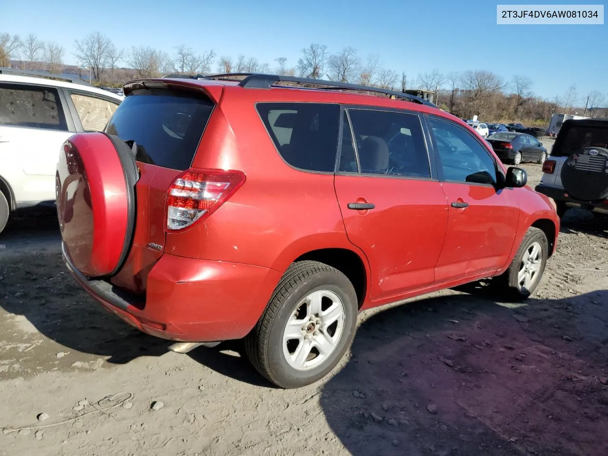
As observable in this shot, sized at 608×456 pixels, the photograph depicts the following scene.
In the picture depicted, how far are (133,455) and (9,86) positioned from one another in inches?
189

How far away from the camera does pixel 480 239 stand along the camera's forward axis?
13.5 feet

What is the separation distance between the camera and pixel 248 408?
9.43 feet

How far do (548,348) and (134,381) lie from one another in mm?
3198

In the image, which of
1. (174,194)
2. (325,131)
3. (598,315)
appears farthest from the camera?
(598,315)

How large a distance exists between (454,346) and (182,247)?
8.01ft

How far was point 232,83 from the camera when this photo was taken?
3.02 meters

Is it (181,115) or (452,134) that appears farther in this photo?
(452,134)

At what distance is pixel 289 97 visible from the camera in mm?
2961

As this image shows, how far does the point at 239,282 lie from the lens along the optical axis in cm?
259

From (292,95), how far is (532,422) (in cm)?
248

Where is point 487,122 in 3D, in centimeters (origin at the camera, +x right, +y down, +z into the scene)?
(2810, -1618, 7400)

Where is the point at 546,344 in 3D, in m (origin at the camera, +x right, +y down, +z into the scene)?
(2.01, 0.97, 4.01)

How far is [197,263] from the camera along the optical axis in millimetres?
2486

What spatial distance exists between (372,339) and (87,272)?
7.12 ft

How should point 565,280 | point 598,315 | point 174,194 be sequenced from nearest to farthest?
point 174,194 < point 598,315 < point 565,280

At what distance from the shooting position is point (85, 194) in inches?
106

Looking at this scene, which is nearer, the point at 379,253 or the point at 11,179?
the point at 379,253

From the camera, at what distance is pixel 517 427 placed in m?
2.88

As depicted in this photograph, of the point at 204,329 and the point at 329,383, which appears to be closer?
the point at 204,329

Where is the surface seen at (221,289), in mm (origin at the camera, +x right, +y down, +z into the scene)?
(-438, 325, 2553)

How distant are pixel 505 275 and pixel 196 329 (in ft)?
11.0

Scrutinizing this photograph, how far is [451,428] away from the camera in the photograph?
2.82 metres
